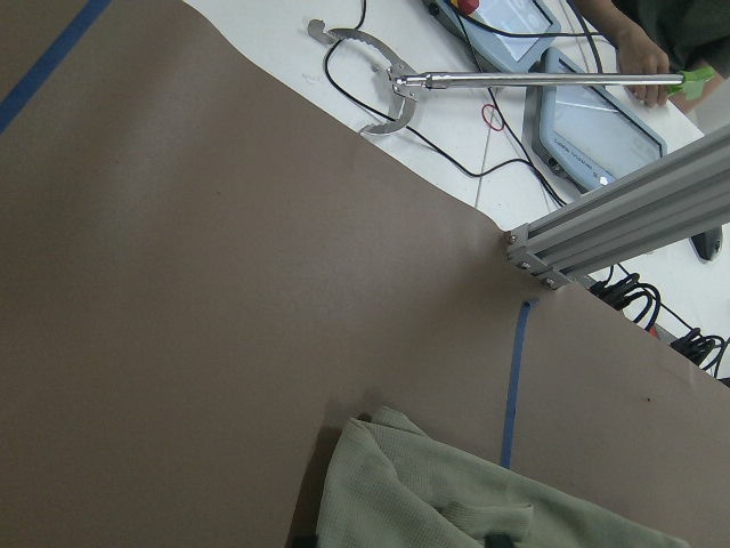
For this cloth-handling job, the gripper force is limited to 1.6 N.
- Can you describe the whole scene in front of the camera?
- A brown work surface marked with strips of blue tape fills most of the view, with a pale green cloth lying at the bottom. An aluminium beam comes in from the right, and beyond it is a white surface with cables and grey-blue devices. At the top right, a person's hand is near a metal rod with a curved claw-like end.
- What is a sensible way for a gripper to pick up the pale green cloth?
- Pinch a raised fold and lift gently.
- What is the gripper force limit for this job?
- The gripper force limit is 1.6 N.
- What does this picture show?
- It shows a brown work surface with a green cloth and blue tape on it, next to a white area holding cables, devices and a claw-ended metal rod.
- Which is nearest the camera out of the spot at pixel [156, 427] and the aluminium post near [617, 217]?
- the spot at pixel [156, 427]
